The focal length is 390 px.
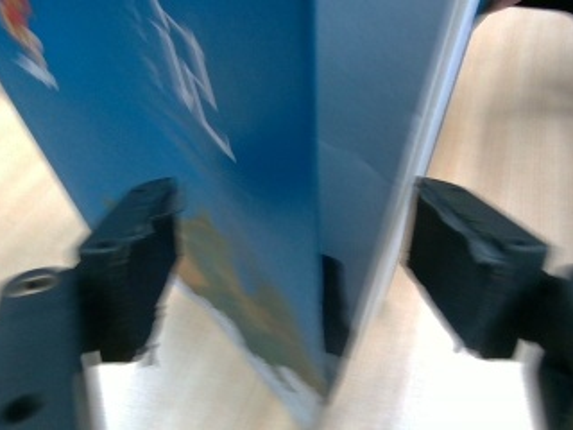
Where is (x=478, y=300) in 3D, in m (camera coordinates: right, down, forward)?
(0.036, 0.016, 0.073)

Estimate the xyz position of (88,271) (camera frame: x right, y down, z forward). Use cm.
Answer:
(-3.7, 1.0, 7.0)

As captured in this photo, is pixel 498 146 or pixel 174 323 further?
pixel 498 146

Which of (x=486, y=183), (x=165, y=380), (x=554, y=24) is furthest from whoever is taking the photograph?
(x=554, y=24)

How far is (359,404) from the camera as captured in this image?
0.554 ft

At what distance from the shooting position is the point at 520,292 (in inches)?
2.84

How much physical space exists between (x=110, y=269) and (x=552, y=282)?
0.259 ft

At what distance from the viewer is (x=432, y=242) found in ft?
0.287

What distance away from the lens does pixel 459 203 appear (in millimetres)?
88

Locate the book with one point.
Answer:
(248,135)

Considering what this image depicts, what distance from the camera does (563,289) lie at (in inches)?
2.62

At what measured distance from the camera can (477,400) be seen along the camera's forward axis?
16.9cm

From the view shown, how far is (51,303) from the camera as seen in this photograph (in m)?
0.063

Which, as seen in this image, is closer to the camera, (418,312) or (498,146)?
(418,312)

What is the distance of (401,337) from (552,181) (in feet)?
0.499

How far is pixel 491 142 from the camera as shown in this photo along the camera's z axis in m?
0.278

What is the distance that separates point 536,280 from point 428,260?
0.022 m

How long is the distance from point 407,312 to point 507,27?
342 millimetres
